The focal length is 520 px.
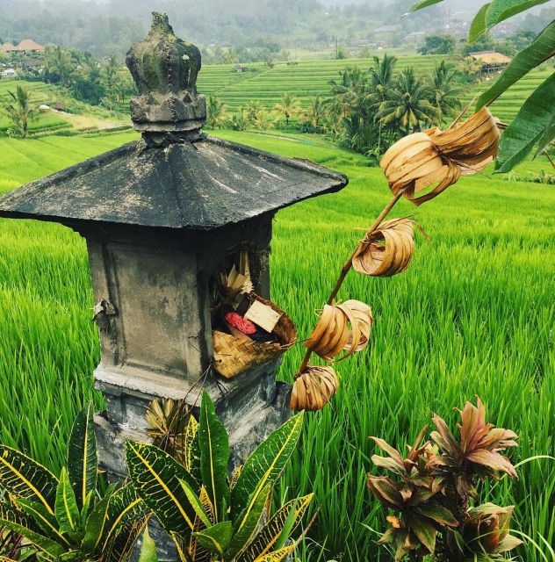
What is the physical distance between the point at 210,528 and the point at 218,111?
112ft

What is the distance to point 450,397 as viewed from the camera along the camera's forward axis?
206cm

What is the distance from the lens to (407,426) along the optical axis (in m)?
2.02

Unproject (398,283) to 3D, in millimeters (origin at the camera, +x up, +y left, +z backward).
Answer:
(-15, -836, -3596)

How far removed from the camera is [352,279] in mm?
3656

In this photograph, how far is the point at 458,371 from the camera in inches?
86.2

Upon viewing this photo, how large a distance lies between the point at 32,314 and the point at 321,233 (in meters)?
3.78

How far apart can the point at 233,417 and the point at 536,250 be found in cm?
403

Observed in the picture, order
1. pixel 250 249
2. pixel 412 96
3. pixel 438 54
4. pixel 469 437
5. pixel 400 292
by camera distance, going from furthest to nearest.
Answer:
pixel 438 54 → pixel 412 96 → pixel 400 292 → pixel 250 249 → pixel 469 437

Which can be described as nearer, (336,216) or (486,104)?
(486,104)

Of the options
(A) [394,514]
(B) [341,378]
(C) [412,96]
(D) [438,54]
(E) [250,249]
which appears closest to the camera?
(A) [394,514]

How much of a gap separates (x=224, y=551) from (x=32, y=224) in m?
6.52

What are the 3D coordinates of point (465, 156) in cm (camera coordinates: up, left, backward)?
(14, -21, -57)

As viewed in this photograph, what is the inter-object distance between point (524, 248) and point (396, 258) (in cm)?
469

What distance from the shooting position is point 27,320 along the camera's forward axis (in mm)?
2873

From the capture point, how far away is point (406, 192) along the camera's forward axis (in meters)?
0.59

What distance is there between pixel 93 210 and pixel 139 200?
0.37ft

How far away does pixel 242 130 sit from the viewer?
112 ft

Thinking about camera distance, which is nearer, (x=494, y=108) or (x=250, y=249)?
(x=250, y=249)

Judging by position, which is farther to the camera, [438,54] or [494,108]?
[438,54]

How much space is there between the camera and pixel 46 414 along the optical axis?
2.00 metres

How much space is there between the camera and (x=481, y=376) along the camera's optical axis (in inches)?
86.0

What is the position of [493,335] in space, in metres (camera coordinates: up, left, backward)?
(-0.31, -1.24, -2.97)
